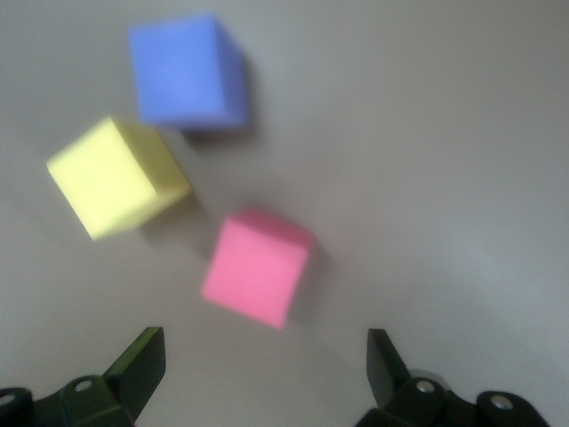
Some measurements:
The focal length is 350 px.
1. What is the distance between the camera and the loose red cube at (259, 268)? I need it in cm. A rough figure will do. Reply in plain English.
Seen from the camera, the loose red cube at (259, 268) lies at a depth of 23 cm.
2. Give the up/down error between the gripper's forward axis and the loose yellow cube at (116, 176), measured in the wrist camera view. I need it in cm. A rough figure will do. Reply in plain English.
In the wrist view, the vertical jog that puts the tool tip in line with the loose yellow cube at (116, 176) is 8 cm up.
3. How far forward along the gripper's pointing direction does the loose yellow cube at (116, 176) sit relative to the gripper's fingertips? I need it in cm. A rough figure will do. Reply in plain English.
Along the gripper's pointing direction, the loose yellow cube at (116, 176) lies ahead of the fingertips by 8 cm.
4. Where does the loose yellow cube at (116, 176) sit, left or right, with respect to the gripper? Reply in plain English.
The side of the gripper that the loose yellow cube at (116, 176) is on is the left.
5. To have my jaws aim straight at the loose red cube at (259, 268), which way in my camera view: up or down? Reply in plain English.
For the fingers to point right at the loose red cube at (259, 268), the wrist-cam view says move up.
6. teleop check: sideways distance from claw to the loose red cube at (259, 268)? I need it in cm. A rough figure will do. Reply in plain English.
I need to move sideways to line up with the loose red cube at (259, 268), and the move is 1 cm to the left.
